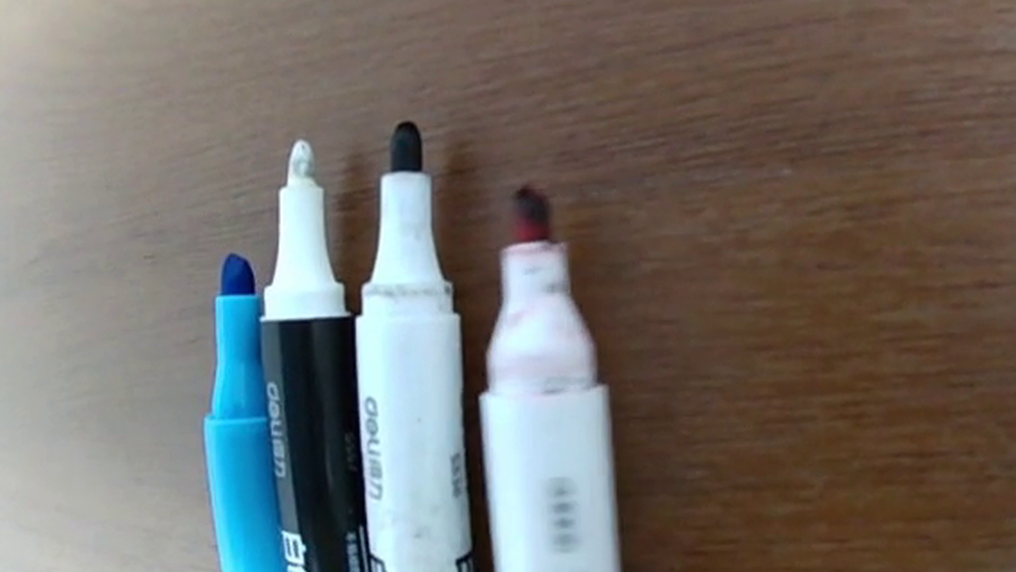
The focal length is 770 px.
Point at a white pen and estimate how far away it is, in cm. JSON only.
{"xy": [410, 333], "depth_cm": 9.6}
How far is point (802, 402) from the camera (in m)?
0.093
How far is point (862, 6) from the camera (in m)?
0.089
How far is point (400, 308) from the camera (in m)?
0.096
